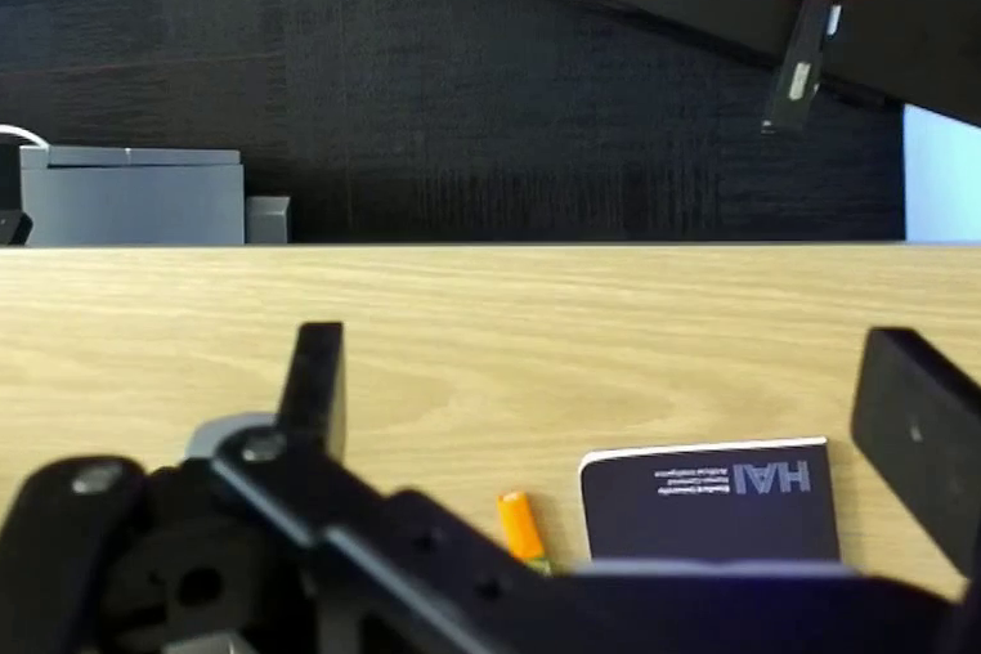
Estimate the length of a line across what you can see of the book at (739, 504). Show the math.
Actual size: about 13.5 cm
Edge pixels: (584, 514), (834, 499)
Size in the image = sqrt((834 - 584)^2 + (514 - 499)^2) = 250 px
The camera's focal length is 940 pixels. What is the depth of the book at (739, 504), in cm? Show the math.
Distance = focal length * actual size / size in the image = 940 * 13.5 / 250 = 50.8 cm
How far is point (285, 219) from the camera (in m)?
1.432
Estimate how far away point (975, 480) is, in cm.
12.7
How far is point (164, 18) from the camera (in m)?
1.489
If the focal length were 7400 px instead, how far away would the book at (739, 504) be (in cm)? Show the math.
Distance = focal length * actual size / size in the image = 7400 * 13.5 / 250 = 399.6 cm
